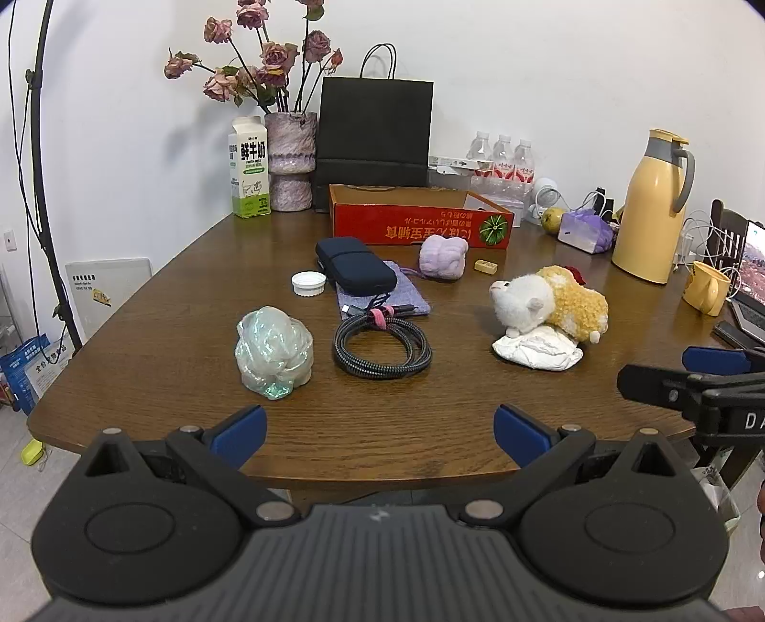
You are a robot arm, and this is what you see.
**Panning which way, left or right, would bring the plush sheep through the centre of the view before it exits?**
right

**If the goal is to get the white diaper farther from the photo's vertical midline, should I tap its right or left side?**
left

